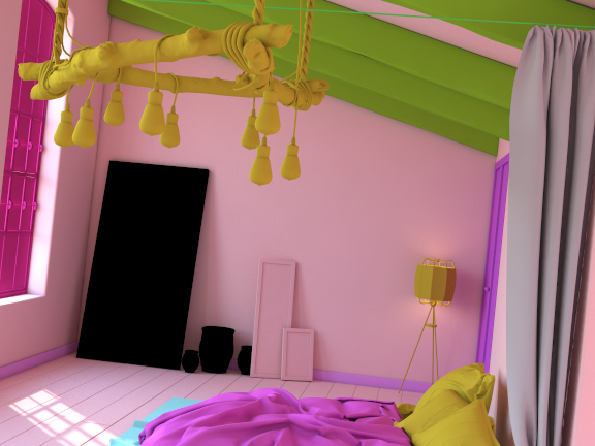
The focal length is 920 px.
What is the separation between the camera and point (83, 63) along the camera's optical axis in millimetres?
3853

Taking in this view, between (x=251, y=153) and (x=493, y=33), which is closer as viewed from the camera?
(x=493, y=33)

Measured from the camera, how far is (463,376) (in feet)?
22.1

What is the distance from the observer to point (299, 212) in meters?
10.2

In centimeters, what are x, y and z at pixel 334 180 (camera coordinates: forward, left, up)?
(1017, -41, 48)

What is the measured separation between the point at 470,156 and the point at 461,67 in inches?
146

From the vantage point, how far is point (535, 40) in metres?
4.08

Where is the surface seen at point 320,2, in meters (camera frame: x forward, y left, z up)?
(6.47, -0.17, 1.57)

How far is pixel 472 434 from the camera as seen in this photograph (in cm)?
578

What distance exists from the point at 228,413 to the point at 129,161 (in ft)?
16.1

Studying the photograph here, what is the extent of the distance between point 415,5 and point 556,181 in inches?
43.4

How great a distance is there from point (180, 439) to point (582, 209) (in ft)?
10.5

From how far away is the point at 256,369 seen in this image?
32.8 ft

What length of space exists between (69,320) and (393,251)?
3.66 m

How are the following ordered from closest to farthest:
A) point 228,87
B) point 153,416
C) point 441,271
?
1. point 228,87
2. point 153,416
3. point 441,271

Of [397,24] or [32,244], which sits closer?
[397,24]

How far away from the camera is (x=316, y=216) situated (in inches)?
401

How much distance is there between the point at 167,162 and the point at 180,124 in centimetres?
46

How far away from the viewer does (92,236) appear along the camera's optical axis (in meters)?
10.5

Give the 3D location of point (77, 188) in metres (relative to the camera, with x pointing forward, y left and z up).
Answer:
(10.07, 2.39, 0.38)

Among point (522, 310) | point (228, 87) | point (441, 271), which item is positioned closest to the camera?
point (522, 310)

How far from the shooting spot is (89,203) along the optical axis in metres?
10.5

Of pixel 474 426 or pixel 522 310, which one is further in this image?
pixel 474 426
